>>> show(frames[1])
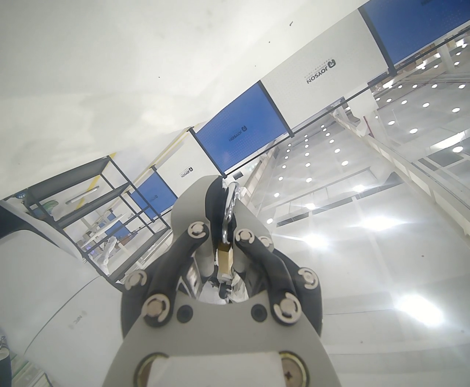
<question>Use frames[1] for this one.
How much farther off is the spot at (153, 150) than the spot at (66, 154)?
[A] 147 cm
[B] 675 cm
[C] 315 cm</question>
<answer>C</answer>
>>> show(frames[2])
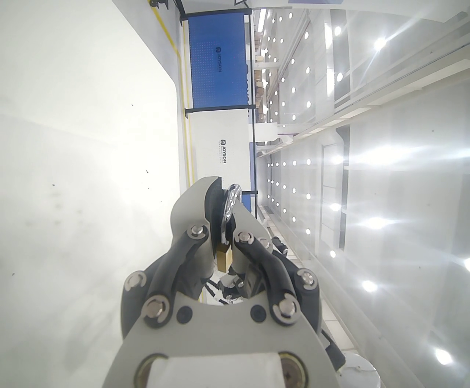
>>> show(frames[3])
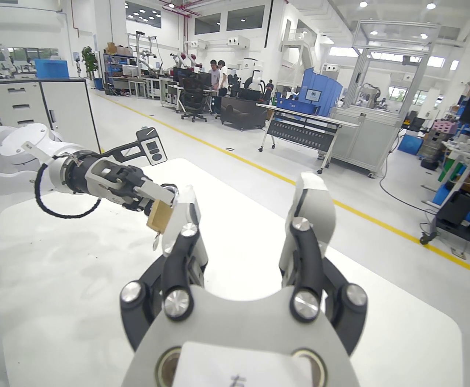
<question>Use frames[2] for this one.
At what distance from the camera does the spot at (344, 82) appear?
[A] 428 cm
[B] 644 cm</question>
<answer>A</answer>
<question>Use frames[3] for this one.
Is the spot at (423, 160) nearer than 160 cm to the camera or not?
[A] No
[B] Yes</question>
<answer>A</answer>
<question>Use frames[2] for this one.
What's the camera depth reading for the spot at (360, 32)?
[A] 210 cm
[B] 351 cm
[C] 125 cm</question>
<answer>B</answer>
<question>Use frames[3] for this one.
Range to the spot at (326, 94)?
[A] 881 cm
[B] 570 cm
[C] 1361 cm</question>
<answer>B</answer>
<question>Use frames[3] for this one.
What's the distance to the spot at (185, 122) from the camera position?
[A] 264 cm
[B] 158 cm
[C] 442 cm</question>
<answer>C</answer>
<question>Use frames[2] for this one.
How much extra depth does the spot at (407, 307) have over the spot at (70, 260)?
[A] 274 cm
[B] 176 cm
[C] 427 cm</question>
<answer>A</answer>
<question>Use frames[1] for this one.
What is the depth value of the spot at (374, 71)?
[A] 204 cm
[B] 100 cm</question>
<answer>A</answer>
